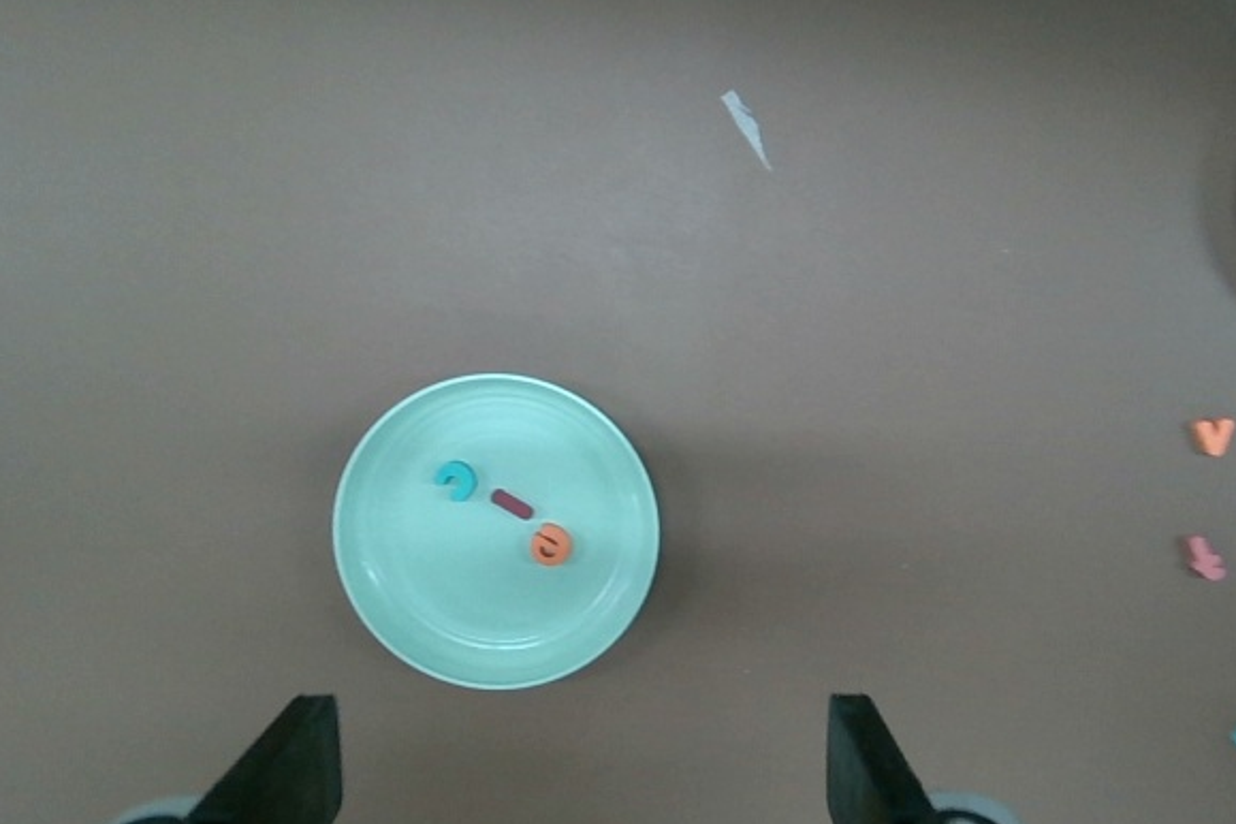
[request] the green plate how wide
(Unit: centimeters) Round it.
[reply] 20 cm
[request] Tell me the distance from the viewpoint to the green plate. (Unit: centimeters) Round it.
[reply] 52 cm
